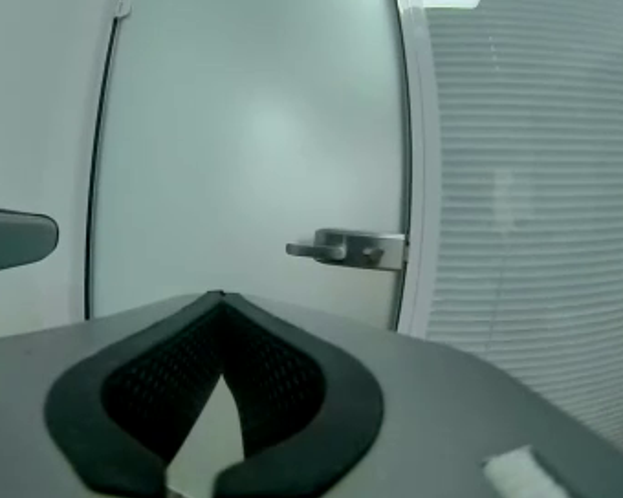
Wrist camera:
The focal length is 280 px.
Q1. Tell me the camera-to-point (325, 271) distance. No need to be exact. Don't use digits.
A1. Fifty-seven centimetres.

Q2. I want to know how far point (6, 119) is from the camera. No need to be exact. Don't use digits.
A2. Forty-two centimetres.

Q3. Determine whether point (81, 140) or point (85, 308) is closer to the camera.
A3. Point (81, 140).

